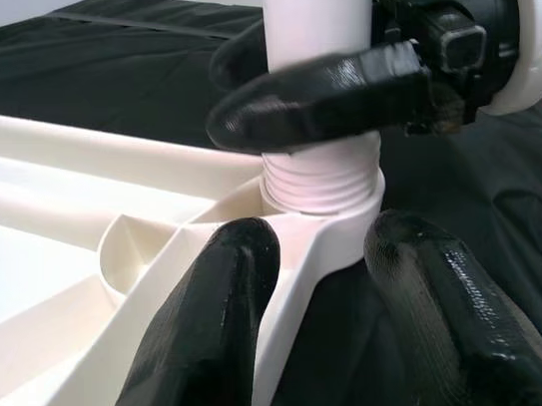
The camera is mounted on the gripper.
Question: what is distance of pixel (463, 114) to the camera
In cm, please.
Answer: 12.5 cm

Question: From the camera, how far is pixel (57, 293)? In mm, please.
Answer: 152 mm

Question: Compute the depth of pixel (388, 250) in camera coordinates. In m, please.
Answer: 0.082 m

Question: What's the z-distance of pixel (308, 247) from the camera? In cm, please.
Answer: 15.6 cm

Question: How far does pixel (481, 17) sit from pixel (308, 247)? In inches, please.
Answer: 3.7 in

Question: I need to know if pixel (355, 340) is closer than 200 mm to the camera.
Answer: yes

